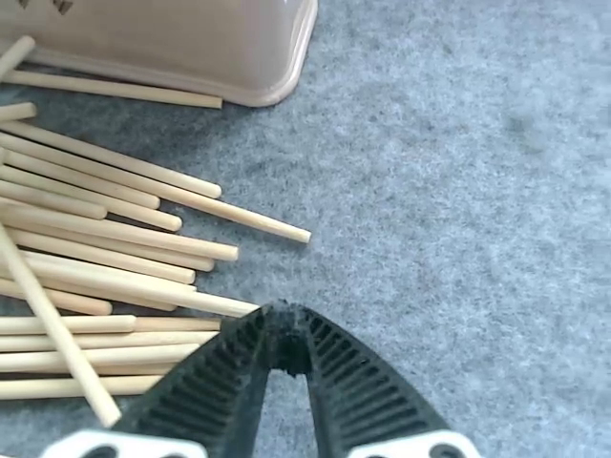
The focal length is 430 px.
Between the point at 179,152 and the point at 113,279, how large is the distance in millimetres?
58

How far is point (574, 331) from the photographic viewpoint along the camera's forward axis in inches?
6.19

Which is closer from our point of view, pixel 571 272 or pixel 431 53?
pixel 571 272

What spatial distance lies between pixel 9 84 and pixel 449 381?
0.215 meters

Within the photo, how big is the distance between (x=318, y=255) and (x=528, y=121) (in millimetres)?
109

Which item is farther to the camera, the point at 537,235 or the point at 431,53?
the point at 431,53

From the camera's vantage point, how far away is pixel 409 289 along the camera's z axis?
16.1 centimetres

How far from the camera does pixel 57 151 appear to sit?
168mm

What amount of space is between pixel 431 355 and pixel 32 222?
0.150 m

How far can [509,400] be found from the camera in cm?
14.9

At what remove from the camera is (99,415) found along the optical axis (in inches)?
5.17

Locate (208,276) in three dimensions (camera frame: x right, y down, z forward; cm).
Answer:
(-4.0, 1.7, 16.0)

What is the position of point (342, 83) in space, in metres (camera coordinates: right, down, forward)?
(0.011, -0.065, 0.190)

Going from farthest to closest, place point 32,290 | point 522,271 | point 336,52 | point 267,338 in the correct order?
point 336,52 > point 522,271 > point 32,290 > point 267,338

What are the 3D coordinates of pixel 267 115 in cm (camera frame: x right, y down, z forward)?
(-2.1, -4.9, 18.4)

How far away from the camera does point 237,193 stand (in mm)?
171

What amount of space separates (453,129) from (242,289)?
0.111m

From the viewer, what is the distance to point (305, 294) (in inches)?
6.26

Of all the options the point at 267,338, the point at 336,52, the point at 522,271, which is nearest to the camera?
the point at 267,338

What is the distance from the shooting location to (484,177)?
17.7cm

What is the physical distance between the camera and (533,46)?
7.91 inches

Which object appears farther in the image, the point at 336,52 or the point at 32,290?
the point at 336,52

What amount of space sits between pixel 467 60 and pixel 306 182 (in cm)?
9.6
